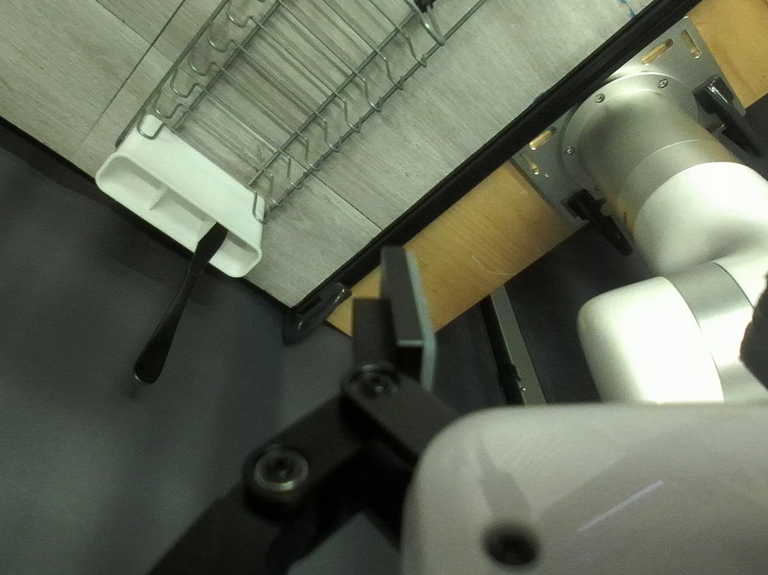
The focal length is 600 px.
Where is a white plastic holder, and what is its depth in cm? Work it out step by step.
Position in the image: (158, 175)
Edge pixels: (119, 146), (261, 253)
Size in pixels = √((261 - 119)² + (253 - 146)²) = 178 px
Physical size ≈ 15.1 cm
Depth = focal length × physical size / size in pixels = 600 × 15.1 / 178 = 50.9 cm
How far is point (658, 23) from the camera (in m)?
0.51
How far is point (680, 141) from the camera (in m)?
0.45
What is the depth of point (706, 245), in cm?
39.0
